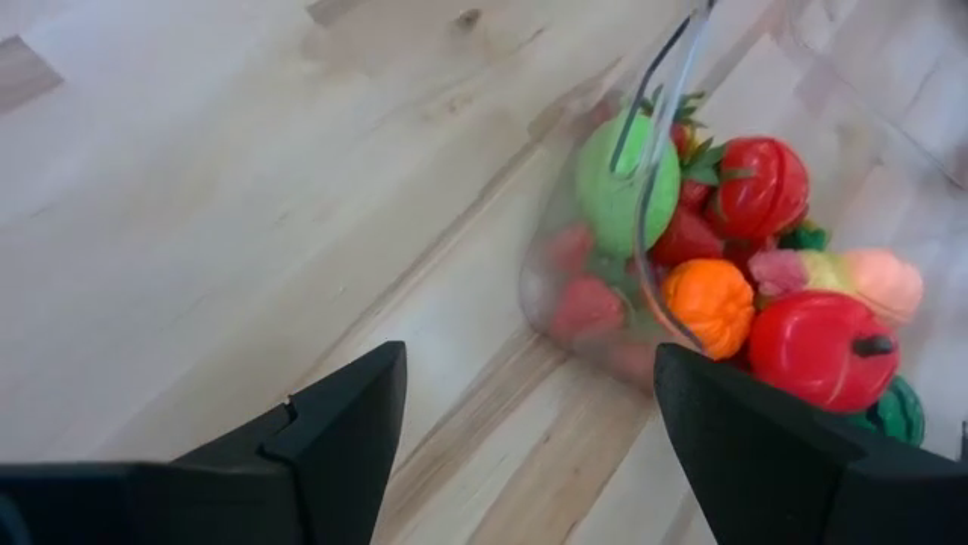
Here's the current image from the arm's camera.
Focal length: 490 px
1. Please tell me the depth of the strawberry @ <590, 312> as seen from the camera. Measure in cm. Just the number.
22.2
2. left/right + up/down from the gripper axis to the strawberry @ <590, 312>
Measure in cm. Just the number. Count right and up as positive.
3.6, -3.5
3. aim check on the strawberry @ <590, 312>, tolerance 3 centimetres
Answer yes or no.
no
